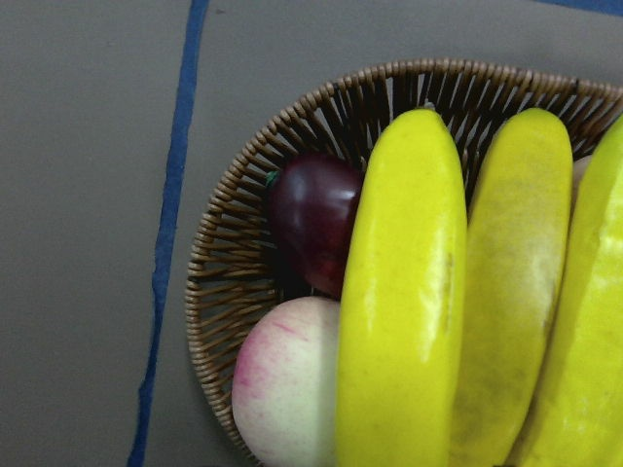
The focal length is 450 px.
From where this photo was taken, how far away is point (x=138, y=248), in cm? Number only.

25.6

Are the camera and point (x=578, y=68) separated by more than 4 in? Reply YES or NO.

YES

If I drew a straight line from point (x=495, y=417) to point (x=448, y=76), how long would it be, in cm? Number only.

14.2

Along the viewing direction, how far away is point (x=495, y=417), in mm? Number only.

158

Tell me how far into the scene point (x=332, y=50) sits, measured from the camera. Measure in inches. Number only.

9.6

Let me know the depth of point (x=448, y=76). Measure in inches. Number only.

7.9

